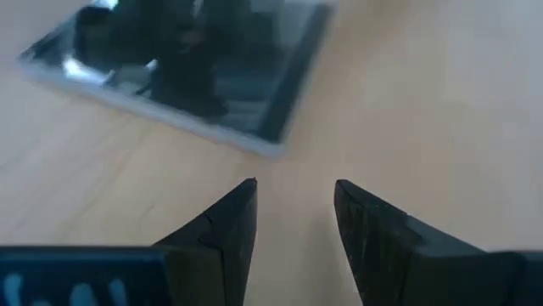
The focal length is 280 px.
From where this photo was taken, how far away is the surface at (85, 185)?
Looks like 115 mm.
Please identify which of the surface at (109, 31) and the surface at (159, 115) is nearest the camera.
The surface at (159, 115) is closest.
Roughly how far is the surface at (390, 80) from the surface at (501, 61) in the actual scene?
Best guess: 88 mm.
